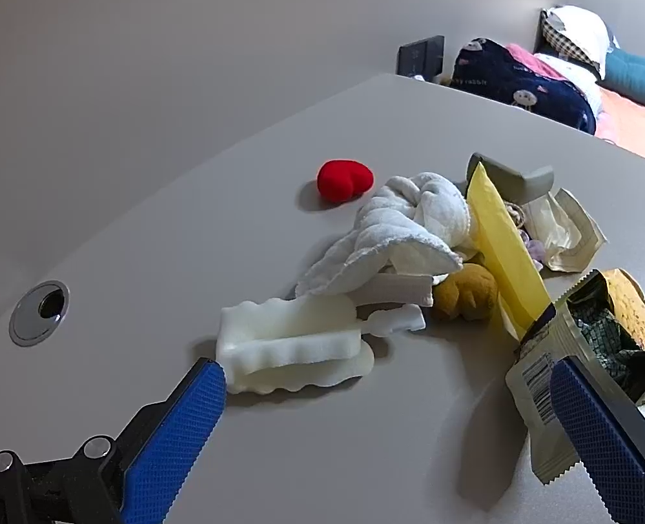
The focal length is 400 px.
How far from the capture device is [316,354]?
0.636ft

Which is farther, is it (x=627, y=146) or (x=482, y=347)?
(x=627, y=146)

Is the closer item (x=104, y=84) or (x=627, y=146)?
(x=104, y=84)

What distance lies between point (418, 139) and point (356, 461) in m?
0.348

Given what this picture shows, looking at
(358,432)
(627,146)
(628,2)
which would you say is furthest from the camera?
(628,2)

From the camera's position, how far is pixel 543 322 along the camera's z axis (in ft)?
0.627

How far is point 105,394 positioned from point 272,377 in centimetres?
11.1

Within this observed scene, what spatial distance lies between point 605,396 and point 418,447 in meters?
0.128

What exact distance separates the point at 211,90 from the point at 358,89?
25.3 centimetres

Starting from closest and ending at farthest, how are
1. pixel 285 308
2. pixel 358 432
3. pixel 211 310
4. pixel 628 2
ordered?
1. pixel 358 432
2. pixel 285 308
3. pixel 211 310
4. pixel 628 2

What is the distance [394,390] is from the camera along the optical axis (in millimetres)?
207

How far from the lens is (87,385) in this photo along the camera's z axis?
0.697ft

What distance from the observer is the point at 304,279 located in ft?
0.839

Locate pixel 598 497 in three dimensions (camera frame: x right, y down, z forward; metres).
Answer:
(0.137, 0.126, 0.143)

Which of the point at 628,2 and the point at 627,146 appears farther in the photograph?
the point at 628,2

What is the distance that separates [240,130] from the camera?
42.2 centimetres

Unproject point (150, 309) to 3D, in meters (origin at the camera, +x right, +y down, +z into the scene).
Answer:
(-0.120, 0.032, 0.257)

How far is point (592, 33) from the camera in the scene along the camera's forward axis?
1.389 meters

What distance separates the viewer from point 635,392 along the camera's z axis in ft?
0.419

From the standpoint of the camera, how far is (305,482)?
0.567ft

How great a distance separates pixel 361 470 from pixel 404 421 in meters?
0.035

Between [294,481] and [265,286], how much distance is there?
132 mm

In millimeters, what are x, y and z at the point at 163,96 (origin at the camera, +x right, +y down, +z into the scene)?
(-150, -146, 319)
